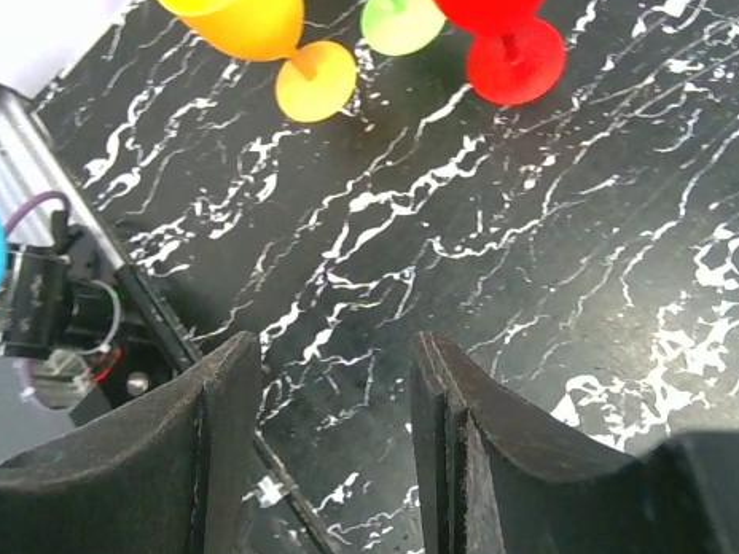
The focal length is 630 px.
camera-nearest of the spot at pixel (199, 112) and the spot at pixel (319, 500) = the spot at pixel (319, 500)
deeper of the spot at pixel (109, 338) and the spot at pixel (483, 479) = the spot at pixel (109, 338)
distance camera to the spot at pixel (51, 317) = 44.9 cm
the spot at pixel (499, 107) depth value = 47.6 cm
the spot at pixel (105, 386) range from camera = 54.7 cm
the spot at pixel (319, 500) → the spot at pixel (499, 107) length = 32.5 cm
